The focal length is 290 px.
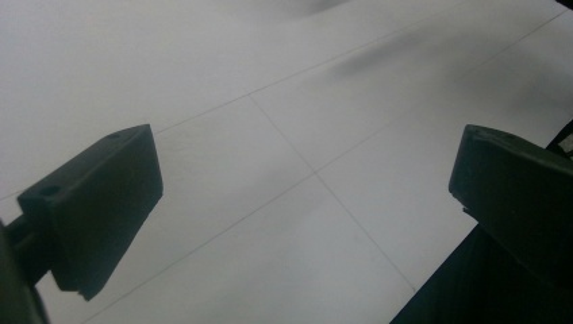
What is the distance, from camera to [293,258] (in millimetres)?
190

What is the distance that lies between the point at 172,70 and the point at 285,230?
170mm

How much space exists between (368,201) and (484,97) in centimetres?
20.2

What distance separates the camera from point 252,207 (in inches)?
8.00

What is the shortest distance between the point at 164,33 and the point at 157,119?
104 mm

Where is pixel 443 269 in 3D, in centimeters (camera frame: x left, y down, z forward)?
(-11.3, 7.7, 20.6)

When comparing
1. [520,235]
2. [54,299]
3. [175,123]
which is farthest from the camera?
[175,123]

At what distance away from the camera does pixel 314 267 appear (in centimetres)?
18.9

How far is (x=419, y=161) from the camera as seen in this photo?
25.1 centimetres

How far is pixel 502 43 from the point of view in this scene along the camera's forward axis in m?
0.38

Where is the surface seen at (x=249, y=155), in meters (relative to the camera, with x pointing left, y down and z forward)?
(0.027, -0.004, 0.224)

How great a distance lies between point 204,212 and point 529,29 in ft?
1.65

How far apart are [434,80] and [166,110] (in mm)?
270

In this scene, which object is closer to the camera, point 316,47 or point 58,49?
point 58,49

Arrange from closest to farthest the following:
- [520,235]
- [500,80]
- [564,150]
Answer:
[520,235] < [564,150] < [500,80]

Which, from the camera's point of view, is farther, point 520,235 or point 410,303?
point 410,303

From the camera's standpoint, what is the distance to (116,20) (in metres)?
0.27

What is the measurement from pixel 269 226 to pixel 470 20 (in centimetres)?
39.8

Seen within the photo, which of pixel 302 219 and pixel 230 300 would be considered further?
pixel 302 219

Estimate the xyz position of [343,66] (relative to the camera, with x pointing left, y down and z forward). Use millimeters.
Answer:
(-60, -96, 296)

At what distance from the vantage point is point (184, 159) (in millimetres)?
213

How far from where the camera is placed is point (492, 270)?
211 millimetres

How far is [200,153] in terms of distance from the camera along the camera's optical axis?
0.22m
